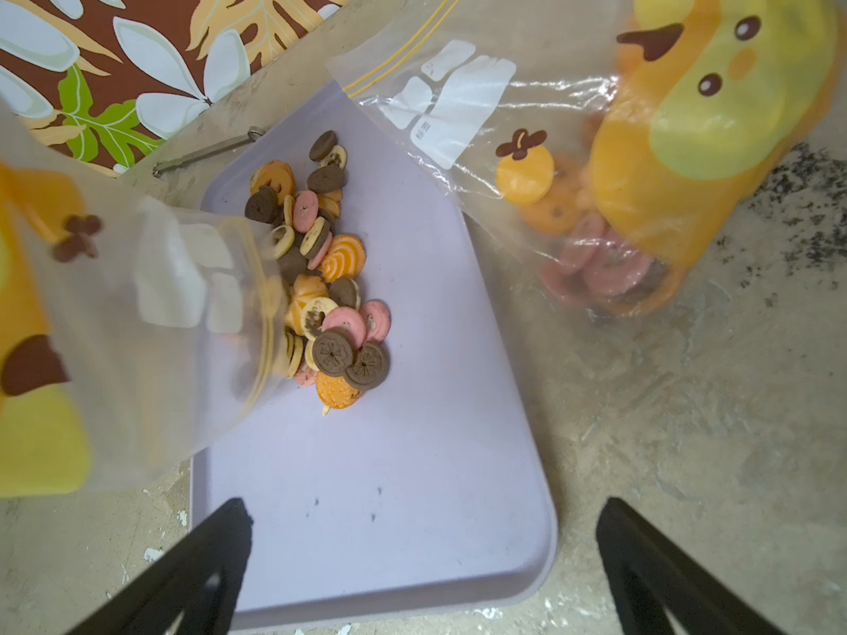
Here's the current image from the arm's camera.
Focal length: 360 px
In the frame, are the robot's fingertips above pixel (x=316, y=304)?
no
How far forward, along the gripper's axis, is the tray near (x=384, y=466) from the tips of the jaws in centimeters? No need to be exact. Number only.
10
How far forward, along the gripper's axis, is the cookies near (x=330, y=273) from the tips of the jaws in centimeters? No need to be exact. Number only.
19
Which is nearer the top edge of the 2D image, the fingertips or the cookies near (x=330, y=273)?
the cookies near (x=330, y=273)
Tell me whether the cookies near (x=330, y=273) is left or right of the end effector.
left
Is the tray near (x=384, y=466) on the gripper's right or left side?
left
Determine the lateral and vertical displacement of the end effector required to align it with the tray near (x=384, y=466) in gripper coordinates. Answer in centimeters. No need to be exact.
left 2, down 9
